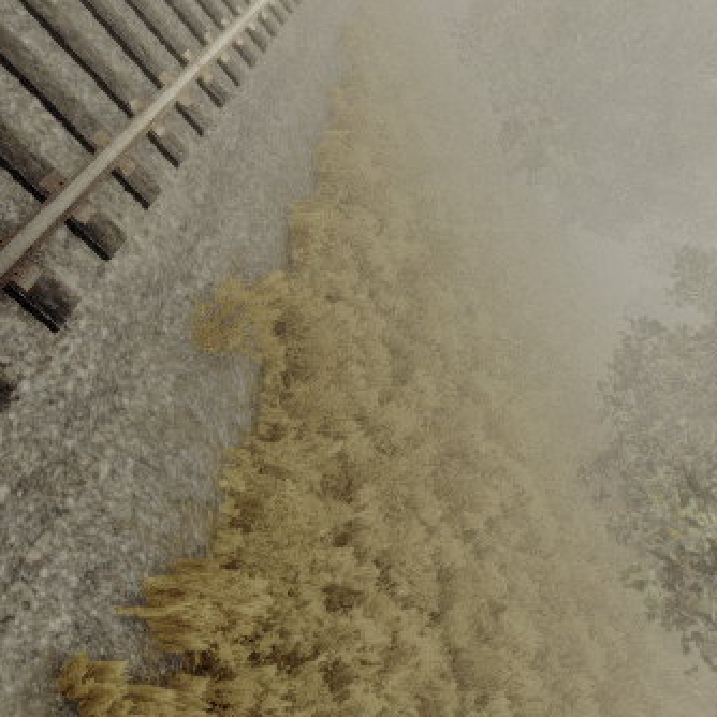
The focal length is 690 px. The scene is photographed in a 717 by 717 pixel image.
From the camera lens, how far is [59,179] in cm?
514

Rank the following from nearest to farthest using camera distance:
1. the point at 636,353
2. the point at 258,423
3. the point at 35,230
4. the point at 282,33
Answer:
the point at 35,230 → the point at 258,423 → the point at 282,33 → the point at 636,353

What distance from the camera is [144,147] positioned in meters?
6.58

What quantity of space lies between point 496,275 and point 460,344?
236 inches

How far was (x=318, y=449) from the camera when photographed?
651 cm

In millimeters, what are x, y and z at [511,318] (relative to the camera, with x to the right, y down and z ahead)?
(3490, -782, 16349)

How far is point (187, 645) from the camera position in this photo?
3863 mm

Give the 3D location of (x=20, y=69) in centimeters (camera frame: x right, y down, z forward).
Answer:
(-261, -216, 552)

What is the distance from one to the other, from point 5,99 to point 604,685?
33.5ft

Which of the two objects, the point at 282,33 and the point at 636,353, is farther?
the point at 636,353

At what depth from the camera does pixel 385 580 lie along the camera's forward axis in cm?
700

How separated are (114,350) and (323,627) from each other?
2870mm

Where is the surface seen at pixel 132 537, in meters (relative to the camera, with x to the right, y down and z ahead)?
(-1.42, 1.13, 4.10)

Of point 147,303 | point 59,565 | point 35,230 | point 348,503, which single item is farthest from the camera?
point 348,503

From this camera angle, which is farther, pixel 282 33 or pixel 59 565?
pixel 282 33

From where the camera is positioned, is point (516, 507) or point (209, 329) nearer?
point (209, 329)

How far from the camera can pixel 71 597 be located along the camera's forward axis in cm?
354

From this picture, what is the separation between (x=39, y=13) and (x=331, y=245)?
4846mm

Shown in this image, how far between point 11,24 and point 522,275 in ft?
55.2

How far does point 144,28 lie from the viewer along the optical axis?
795 centimetres

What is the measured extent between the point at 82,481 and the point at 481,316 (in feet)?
38.6

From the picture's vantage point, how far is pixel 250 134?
9.13 meters

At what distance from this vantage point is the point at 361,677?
222 inches
